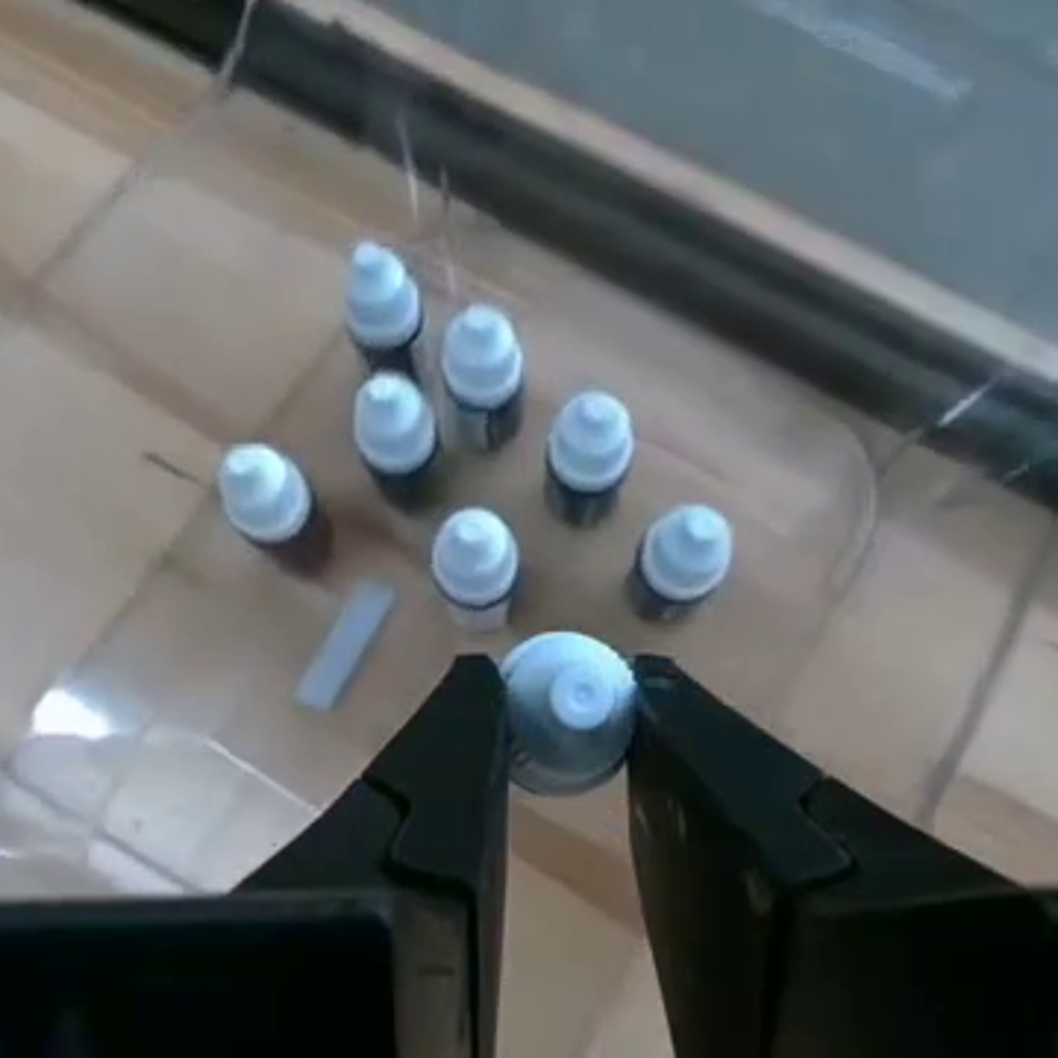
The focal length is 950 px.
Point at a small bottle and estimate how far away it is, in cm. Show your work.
Location: (592, 436)
Edges: (546, 445), (627, 472)
Size in the image = √((627 - 546)² + (472 - 445)²) = 85 px
Physical size ≈ 1.9 cm
Depth = focal length × physical size / size in the image = 950 × 1.9 / 85 = 21.2 cm
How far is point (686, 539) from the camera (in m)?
0.19
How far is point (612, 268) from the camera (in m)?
0.25
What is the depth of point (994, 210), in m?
0.26
